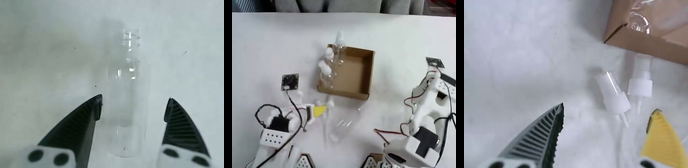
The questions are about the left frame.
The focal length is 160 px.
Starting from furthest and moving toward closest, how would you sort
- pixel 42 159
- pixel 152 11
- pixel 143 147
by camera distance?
pixel 143 147 → pixel 152 11 → pixel 42 159

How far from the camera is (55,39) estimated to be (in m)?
0.146

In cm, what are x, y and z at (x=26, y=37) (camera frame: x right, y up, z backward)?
(-8.2, 4.3, -14.7)

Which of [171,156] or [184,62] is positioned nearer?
[171,156]

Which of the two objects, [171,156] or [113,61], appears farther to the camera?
[113,61]

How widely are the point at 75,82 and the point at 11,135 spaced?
4.23 inches

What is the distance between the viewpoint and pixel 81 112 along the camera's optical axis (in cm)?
11.3

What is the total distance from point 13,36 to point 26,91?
0.056 m

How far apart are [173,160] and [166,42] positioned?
0.350 feet

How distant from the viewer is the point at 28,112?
0.579 feet

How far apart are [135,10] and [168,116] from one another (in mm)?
91

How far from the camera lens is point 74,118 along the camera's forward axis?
0.346 ft

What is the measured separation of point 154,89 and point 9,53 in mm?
147

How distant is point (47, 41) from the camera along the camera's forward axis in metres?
0.147

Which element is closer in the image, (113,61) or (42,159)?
(42,159)

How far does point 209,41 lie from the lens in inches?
5.70

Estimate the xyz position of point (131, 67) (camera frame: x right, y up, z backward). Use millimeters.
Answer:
(16, 16, -155)

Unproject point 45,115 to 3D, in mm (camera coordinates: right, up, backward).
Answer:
(-78, -35, -178)

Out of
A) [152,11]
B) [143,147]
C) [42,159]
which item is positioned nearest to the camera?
[42,159]

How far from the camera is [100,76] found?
0.159 meters

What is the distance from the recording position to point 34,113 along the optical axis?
177 millimetres

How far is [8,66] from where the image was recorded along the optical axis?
0.158 m

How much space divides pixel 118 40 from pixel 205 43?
0.080m
